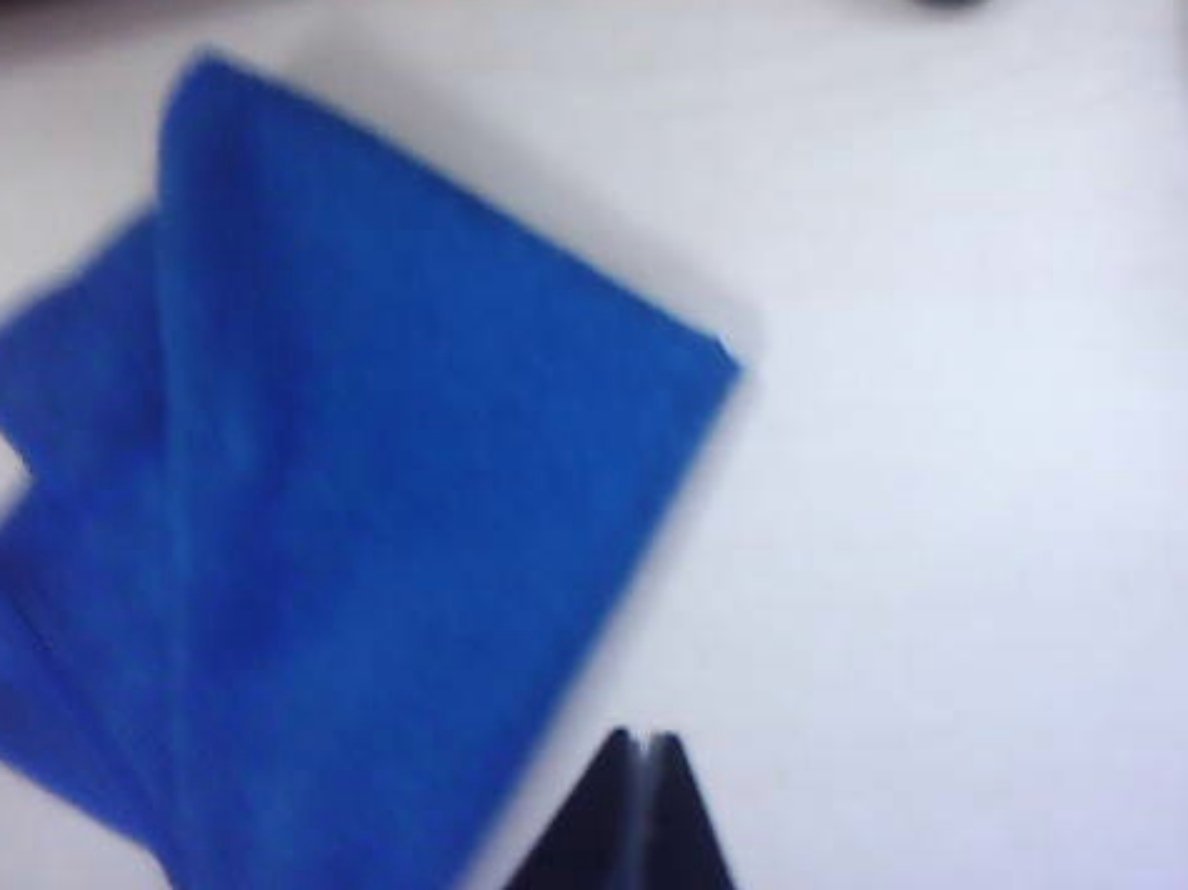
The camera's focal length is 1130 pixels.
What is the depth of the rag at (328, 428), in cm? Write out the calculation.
Real span ≈ 17.1 cm
Opposite edges: (95, 816), (470, 193)
Span in pixels = sqrt((470 - 95)^2 + (816 - 193)^2) = 727 px
Distance = focal length * real span / span in pixels = 1130 * 17.1 / 727 = 26.6 cm
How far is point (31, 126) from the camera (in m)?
0.309
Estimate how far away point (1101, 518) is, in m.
0.304
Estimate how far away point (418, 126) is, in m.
0.318
